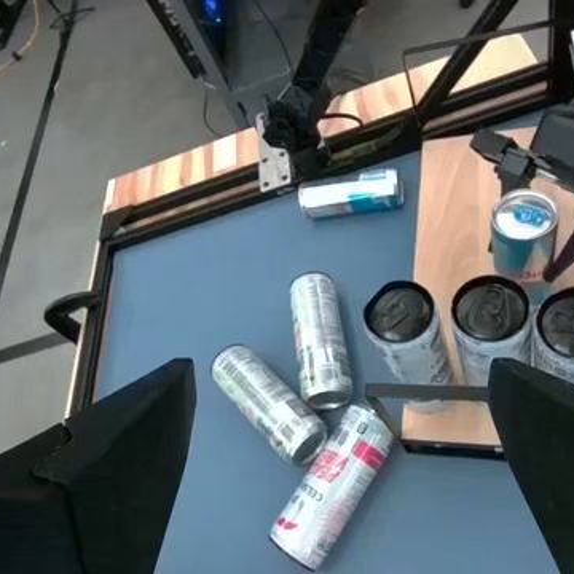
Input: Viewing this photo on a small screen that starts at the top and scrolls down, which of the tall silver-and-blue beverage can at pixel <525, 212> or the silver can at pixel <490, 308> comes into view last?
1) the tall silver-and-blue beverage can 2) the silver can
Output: 2) the silver can
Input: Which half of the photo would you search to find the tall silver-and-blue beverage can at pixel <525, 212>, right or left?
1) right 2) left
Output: 1) right
